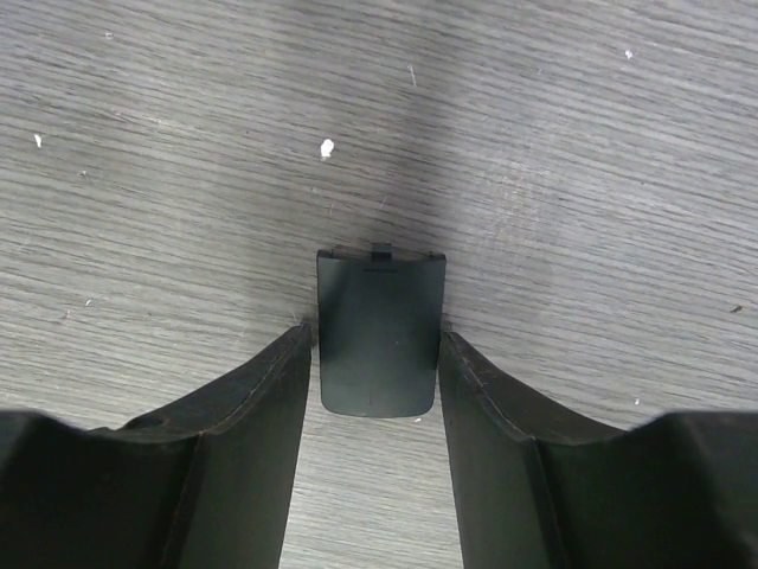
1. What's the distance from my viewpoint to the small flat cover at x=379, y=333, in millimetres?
about 142 mm
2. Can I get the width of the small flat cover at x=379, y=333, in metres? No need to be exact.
about 0.04 m
